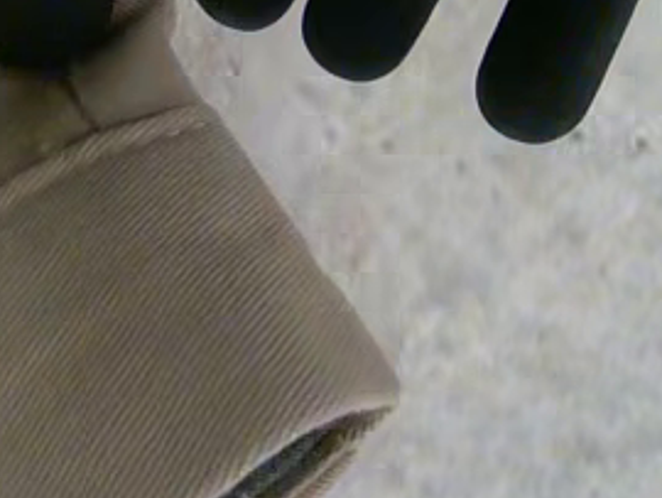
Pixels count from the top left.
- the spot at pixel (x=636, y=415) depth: 506 millimeters.
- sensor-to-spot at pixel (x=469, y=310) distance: 514 millimeters.
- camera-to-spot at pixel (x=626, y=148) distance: 508 millimeters.
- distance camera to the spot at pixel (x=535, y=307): 511 millimeters.
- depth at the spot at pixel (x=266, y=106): 525 millimeters.
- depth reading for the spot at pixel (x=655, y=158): 506 millimeters.
